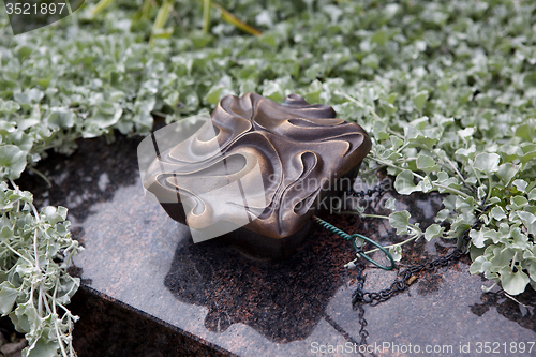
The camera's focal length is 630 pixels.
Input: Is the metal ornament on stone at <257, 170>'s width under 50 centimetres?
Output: yep
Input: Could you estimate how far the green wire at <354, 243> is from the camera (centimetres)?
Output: 59.1 centimetres
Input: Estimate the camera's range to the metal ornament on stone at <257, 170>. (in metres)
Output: 0.580 metres
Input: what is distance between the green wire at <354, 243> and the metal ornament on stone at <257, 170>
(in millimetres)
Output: 113 millimetres
